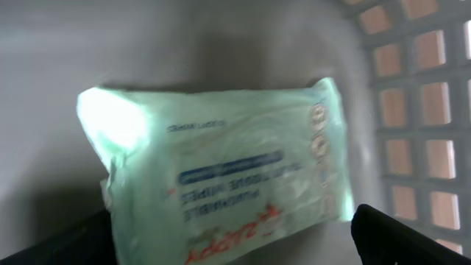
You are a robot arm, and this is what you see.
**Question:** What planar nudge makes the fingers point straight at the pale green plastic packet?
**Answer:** Shift it 0.4 cm left and 2.2 cm up.

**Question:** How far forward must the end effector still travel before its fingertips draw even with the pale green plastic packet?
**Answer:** Estimated 0.7 cm.

